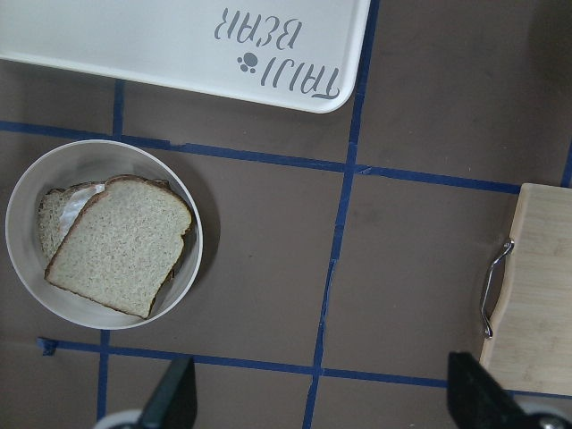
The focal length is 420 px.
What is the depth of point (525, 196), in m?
0.438
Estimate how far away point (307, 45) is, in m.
0.415
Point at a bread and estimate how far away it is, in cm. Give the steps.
Location: (120, 249)
Edges: (93, 299), (155, 182)
Size in the image = √((155 - 93)² + (299 - 182)²) = 132 px
Real size ≈ 13.4 cm
Depth = focal length · real size / size in the image = 420 · 13.4 / 132 = 42.6 cm
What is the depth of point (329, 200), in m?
0.447
